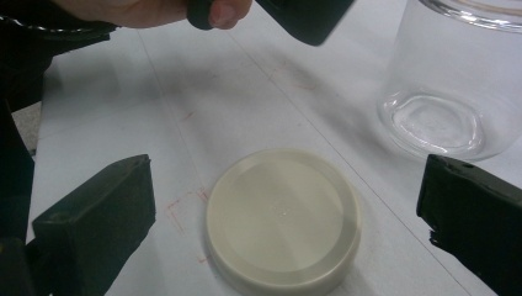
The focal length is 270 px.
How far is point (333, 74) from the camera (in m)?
0.242
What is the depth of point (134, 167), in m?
0.076
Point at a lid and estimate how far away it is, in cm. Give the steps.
Pixel: (283, 218)
Edges: (206, 222), (361, 222)
Apparent size = 361 − 206 = 155 px
Physical size ≈ 7.7 cm
Distance = focal length × physical size ÷ apparent size = 270 × 7.7 ÷ 155 = 13.4 cm
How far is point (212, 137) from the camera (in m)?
0.203
